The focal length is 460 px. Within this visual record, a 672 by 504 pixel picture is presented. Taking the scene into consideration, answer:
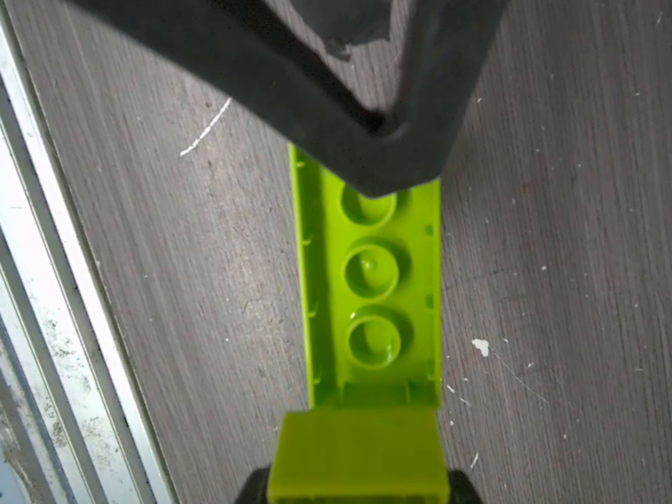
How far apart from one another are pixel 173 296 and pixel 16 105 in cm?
11.6

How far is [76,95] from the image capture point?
0.235m

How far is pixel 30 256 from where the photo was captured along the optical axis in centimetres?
26.0

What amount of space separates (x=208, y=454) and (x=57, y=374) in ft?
0.312

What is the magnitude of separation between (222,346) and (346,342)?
168mm

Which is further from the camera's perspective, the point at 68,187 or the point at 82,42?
the point at 68,187

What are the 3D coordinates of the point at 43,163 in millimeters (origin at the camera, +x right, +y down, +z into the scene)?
(-148, -43, 245)

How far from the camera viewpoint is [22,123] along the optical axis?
241 mm

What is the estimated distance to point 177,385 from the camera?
271mm

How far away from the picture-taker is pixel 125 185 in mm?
244

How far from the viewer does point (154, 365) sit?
0.884 feet

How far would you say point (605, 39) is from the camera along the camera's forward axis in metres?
0.195

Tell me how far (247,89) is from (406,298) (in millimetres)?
58

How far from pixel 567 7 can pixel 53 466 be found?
14.10 inches

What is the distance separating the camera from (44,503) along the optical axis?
11.78 inches

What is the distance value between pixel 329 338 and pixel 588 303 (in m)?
0.174

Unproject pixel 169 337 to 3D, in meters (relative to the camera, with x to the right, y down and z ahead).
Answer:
(-0.090, 0.043, 0.264)

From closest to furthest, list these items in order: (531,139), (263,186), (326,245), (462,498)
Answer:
(462,498), (326,245), (531,139), (263,186)

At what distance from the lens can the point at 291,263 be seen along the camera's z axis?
0.795 ft

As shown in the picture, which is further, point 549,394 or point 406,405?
point 549,394

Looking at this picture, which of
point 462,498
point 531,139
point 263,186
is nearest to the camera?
point 462,498

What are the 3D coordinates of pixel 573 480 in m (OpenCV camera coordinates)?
(0.133, 0.118, 0.255)

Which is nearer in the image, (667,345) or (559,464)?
(667,345)
